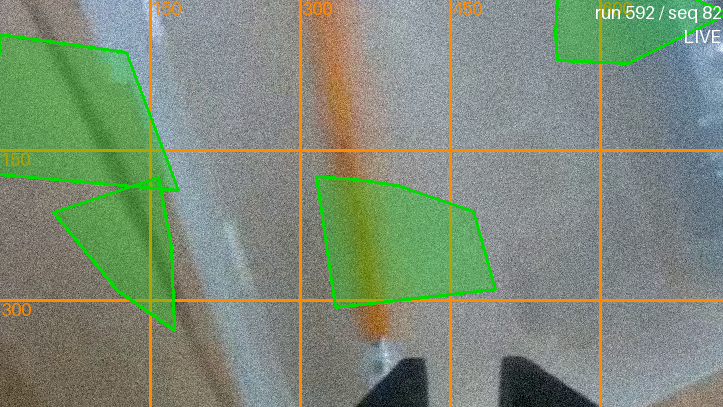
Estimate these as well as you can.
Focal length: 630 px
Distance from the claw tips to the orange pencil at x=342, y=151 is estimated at 74 mm.
